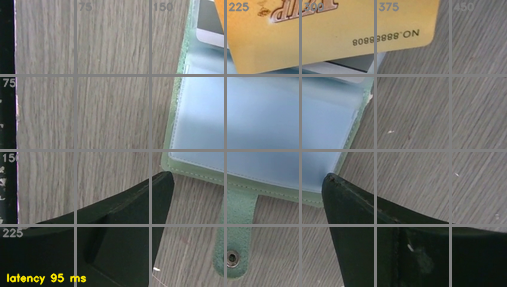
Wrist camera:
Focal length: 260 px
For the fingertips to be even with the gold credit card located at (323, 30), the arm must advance 27 mm.
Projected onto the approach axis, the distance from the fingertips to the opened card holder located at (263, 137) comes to 10 mm.
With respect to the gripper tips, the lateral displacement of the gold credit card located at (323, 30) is 34 mm right.
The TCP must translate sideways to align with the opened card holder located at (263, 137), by 10 mm right.
